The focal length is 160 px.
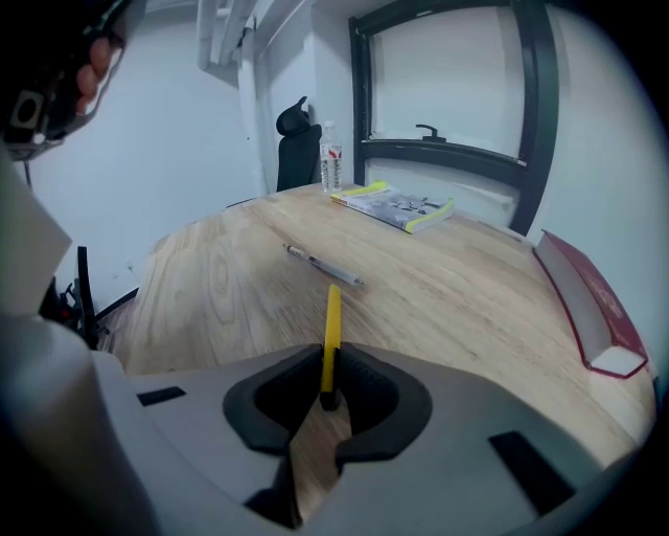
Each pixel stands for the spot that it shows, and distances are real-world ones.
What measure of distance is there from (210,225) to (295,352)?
0.455 meters

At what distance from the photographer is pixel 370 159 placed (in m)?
0.898

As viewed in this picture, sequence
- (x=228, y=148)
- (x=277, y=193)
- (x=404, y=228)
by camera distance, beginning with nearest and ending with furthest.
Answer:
(x=404, y=228), (x=277, y=193), (x=228, y=148)

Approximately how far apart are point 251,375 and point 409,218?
0.307 meters

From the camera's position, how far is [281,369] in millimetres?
69

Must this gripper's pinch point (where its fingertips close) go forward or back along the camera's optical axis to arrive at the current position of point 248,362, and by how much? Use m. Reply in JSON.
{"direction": "back", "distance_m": 0.033}

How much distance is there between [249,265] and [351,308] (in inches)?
6.19

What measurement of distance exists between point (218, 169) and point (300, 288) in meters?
1.573

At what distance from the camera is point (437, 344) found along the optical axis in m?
0.107

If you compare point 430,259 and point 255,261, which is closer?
point 430,259

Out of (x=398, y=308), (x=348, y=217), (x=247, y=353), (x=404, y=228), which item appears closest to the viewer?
(x=247, y=353)

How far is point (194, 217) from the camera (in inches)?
45.75

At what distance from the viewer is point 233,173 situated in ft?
3.809

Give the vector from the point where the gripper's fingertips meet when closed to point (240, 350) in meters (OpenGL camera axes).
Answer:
(-0.071, -0.020, -0.008)

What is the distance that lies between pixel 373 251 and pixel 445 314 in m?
0.122

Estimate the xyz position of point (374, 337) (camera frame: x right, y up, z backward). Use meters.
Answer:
(0.035, -0.060, -0.120)

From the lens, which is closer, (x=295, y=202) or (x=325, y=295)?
(x=325, y=295)

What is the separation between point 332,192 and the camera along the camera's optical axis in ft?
1.669

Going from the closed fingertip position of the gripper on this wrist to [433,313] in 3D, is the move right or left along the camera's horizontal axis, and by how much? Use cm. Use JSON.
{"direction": "right", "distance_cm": 10.4}

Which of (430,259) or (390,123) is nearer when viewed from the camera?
(430,259)

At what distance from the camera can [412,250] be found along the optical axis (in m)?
0.214

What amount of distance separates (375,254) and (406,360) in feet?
0.497

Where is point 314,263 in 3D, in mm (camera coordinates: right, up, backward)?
(-22, 2, -199)

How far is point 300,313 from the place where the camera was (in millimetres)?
144

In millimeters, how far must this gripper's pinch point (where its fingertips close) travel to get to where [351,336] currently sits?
29

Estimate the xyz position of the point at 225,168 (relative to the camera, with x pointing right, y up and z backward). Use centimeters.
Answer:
(-93.6, 85.4, -110.1)

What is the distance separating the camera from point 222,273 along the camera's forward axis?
0.198 meters
